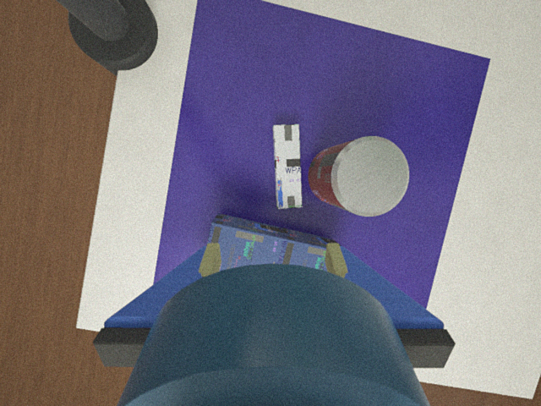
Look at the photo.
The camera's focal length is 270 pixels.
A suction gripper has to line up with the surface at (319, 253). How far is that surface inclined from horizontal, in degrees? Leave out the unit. 0
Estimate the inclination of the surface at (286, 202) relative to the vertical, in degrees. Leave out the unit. 90
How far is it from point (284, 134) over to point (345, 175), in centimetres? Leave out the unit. 11.2
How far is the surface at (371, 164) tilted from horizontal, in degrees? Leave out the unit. 0
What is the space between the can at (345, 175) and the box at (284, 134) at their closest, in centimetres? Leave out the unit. 1.1
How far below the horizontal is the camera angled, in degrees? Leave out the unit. 82
